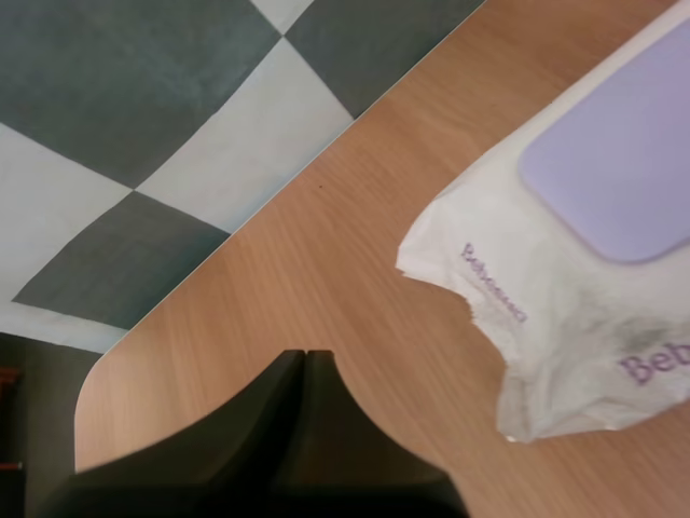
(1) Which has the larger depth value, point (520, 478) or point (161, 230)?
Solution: Point (161, 230).
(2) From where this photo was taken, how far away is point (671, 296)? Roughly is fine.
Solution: 13 cm.
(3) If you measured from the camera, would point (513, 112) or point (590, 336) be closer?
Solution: Point (590, 336).
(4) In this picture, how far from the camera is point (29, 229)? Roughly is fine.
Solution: 30 cm.
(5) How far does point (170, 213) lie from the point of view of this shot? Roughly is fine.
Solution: 34 cm.
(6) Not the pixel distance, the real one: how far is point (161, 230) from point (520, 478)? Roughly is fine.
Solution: 31 cm.
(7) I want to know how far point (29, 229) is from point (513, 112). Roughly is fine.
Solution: 34 cm.
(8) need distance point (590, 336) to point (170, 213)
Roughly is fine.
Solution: 31 cm.
